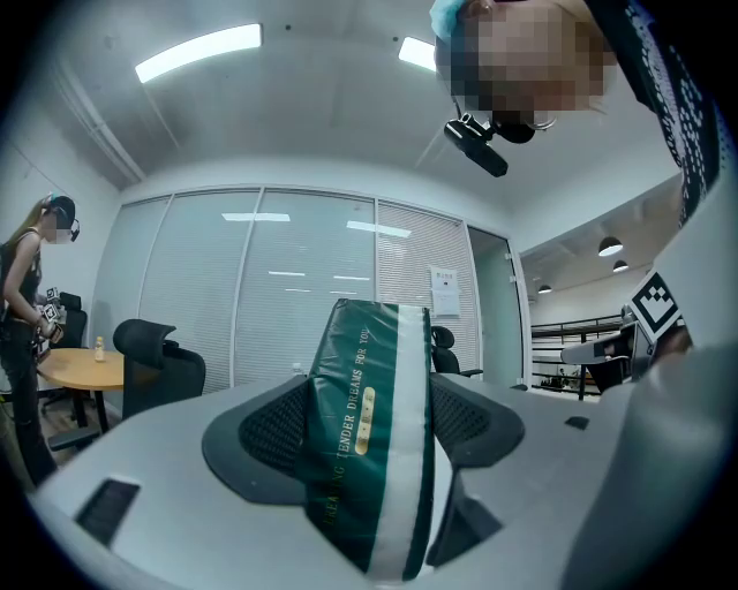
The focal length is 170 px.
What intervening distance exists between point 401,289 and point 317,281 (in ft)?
2.291

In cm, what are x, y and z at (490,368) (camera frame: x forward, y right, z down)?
(172.0, 150.1, 90.2)

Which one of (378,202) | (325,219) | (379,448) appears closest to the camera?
(379,448)

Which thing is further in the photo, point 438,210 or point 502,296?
point 502,296

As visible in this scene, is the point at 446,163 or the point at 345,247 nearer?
the point at 345,247

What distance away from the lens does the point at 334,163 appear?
5.316 ft

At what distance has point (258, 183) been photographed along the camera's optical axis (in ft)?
4.453

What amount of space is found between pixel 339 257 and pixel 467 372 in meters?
1.446

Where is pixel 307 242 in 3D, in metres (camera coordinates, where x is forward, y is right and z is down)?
(1.367, -0.477, -0.418)

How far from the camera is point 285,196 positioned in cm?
141.6

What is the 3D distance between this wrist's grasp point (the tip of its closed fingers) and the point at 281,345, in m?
1.256

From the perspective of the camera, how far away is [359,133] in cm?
176.8

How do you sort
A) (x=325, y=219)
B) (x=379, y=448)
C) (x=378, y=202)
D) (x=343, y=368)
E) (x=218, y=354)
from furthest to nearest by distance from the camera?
(x=378, y=202)
(x=325, y=219)
(x=218, y=354)
(x=343, y=368)
(x=379, y=448)

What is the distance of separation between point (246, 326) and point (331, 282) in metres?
0.728

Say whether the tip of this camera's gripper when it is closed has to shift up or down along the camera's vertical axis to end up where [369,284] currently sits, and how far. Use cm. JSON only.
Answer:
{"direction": "up", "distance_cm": 12.6}

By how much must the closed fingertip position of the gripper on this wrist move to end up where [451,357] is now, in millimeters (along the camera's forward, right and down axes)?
(797, 489, 321)

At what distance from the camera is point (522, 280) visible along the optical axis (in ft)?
6.201

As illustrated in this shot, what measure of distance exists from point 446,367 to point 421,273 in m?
0.854

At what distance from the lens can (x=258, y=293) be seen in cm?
119.7

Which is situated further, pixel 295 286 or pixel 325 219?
pixel 325 219

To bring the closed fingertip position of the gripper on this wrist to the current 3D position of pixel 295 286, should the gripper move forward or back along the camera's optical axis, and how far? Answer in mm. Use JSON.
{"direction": "forward", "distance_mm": 1163}

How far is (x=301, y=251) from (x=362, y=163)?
1.291 m

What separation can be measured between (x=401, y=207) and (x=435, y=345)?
135.6cm

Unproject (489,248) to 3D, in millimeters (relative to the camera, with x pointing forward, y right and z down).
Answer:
(2055, 1710, -616)

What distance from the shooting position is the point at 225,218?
4.060 ft

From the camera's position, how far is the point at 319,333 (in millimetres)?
1239

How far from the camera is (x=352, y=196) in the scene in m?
1.558
